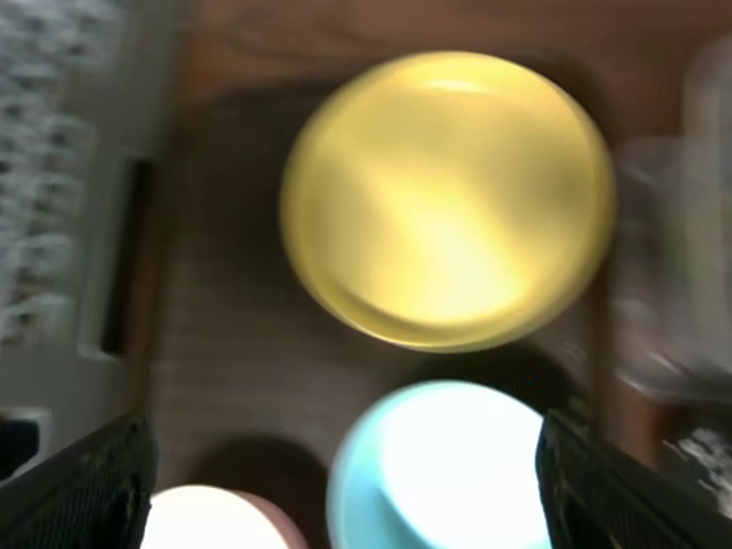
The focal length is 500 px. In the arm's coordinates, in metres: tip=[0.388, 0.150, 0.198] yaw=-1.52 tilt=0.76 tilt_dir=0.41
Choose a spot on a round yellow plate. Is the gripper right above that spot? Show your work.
Round yellow plate: pixel (447, 200)
Where the gripper would land: (450, 426)
Gap right in the image ~ 0.004 m
Gap up in the image ~ 0.134 m
Image right, in the arm's axes = (cos(yaw), sin(yaw)) = (cos(-1.52), sin(-1.52)) = (0.051, -0.999)
Image up, in the arm's axes = (-sin(yaw), cos(yaw)) = (0.999, 0.051)
Move = gap right * image right + gap up * image up = 0.004 * (0.051, -0.999) + 0.134 * (0.999, 0.051) = (0.134, 0.003) m
Goal = tip + move = (0.388, 0.150) + (0.134, 0.003) = (0.522, 0.153) m
Distance to move = sqrt(0.134**2 + 0.003**2) = 0.134 m
Lined up (within 0.02 m)? 0.134 >= 0.02, so no
